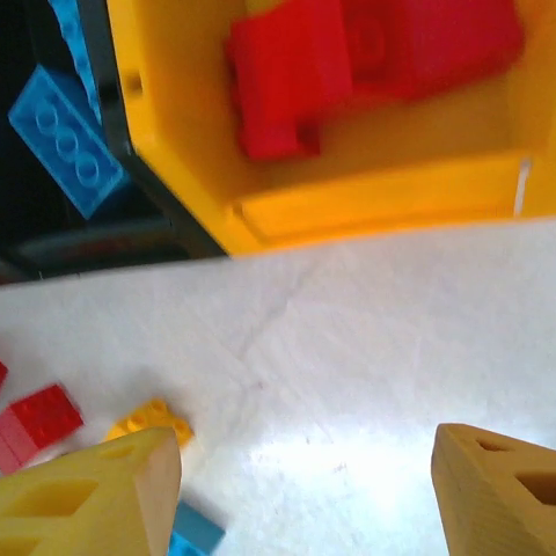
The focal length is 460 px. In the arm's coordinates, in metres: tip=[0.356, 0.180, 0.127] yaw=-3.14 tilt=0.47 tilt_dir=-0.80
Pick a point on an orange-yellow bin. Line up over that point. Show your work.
Orange-yellow bin: pixel (462, 147)
Going straight down, the gripper lands at: (388, 328)
Offset right in the picture ~ 0.028 m
Offset up in the picture ~ 0.073 m
Picture right, in the arm's axes = (cos(yaw), sin(yaw)) = (cos(-3.14), sin(-3.14)) = (-1.000, -0.002)
Picture up, in the arm's axes = (-sin(yaw), cos(yaw)) = (0.002, -1.000)
Move = offset right * picture right + offset up * picture up = 0.028 * (-1.000, -0.002) + 0.073 * (0.002, -1.000) = (-0.028, -0.073) m
New position = tip + move = (0.356, 0.180) + (-0.028, -0.073) = (0.328, 0.107) m
Distance to move = sqrt((-0.028)**2 + (-0.073)**2) = 0.078 m
Lined up before moving (within 0.02 m)? 0.078 >= 0.02, so no
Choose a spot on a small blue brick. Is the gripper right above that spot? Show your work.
Small blue brick: pixel (51, 116)
Going straight down, the gripper lands at: (388, 328)
Offset right in the picture ~ -0.153 m
Offset up in the picture ~ 0.096 m
Picture right, in the arm's axes = (cos(yaw), sin(yaw)) = (cos(-3.14), sin(-3.14)) = (-1.000, -0.002)
Picture up, in the arm's axes = (-sin(yaw), cos(yaw)) = (0.002, -1.000)
Move = offset right * picture right + offset up * picture up = -0.153 * (-1.000, -0.002) + 0.096 * (0.002, -1.000) = (0.153, -0.096) m
New position = tip + move = (0.356, 0.180) + (0.153, -0.096) = (0.509, 0.084) m
Distance to move = sqrt(0.153**2 + (-0.096)**2) = 0.181 m
Lined up (within 0.02 m)? 0.181 >= 0.02, so no
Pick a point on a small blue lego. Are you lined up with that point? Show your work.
Small blue lego: pixel (195, 535)
Going straight down, the gripper lands at: (388, 328)
Offset right in the picture ~ -0.099 m
Offset up in the picture ~ -0.119 m
Picture right, in the arm's axes = (cos(yaw), sin(yaw)) = (cos(-3.14), sin(-3.14)) = (-1.000, -0.002)
Picture up, in the arm's axes = (-sin(yaw), cos(yaw)) = (0.002, -1.000)
Move = offset right * picture right + offset up * picture up = -0.099 * (-1.000, -0.002) + (-0.119) * (0.002, -1.000) = (0.099, 0.119) m
New position = tip + move = (0.356, 0.180) + (0.099, 0.119) = (0.455, 0.299) m
Distance to move = sqrt(0.099**2 + 0.119**2) = 0.155 m
Lined up (within 0.02 m)? 0.155 >= 0.02, so no
